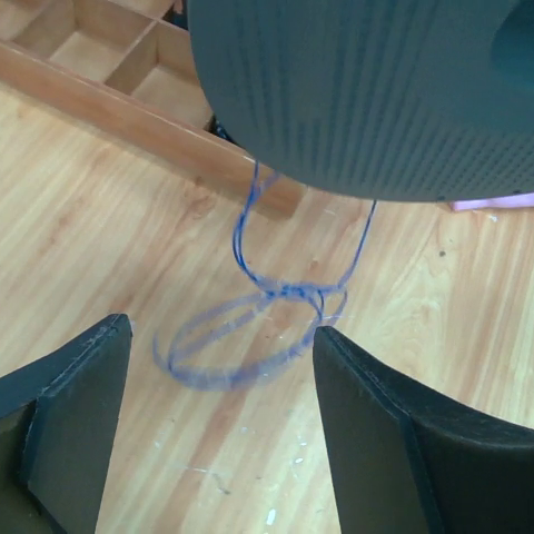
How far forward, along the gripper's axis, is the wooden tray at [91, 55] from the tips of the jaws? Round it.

14 inches

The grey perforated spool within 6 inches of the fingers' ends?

yes

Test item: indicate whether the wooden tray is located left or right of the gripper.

left

